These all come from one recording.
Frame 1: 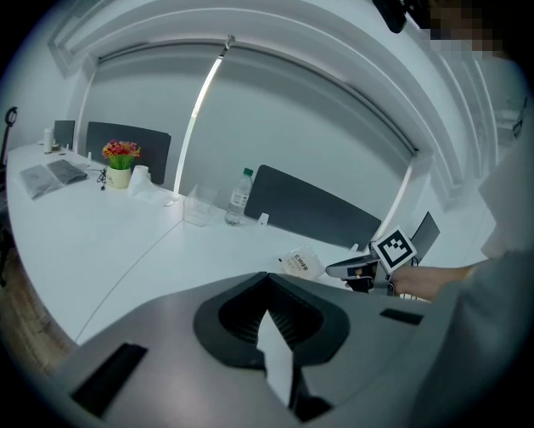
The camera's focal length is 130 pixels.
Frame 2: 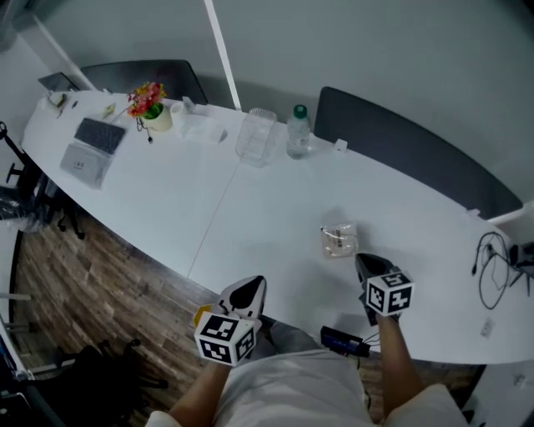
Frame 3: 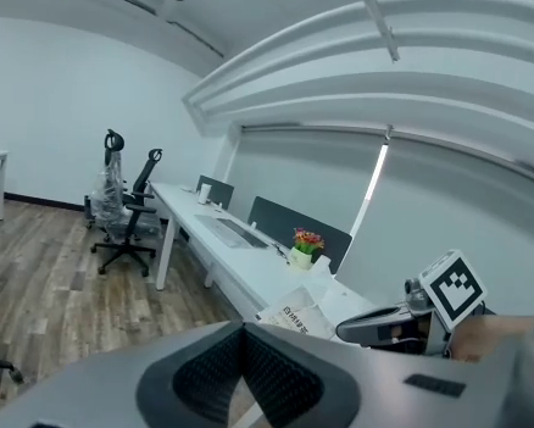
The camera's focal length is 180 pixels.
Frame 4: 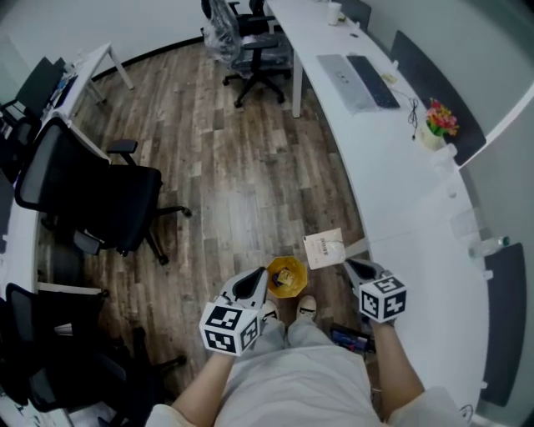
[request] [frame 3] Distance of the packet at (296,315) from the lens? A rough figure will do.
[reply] Estimated at 0.23 m.
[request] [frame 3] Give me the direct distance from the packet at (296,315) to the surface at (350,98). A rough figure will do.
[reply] They're about 1.49 m apart.
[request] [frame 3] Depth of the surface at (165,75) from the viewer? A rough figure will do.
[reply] The camera is 2.14 m from the surface at (165,75).
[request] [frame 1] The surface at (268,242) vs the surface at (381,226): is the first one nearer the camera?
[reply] Yes.
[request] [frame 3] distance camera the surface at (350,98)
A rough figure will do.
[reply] It's about 1.21 m away.
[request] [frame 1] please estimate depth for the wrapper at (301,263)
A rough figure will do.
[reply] Around 0.30 m.
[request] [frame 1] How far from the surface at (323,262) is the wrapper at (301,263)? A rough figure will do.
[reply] approx 0.25 m
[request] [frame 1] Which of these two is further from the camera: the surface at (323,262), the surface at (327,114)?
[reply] The surface at (327,114), I'd say.
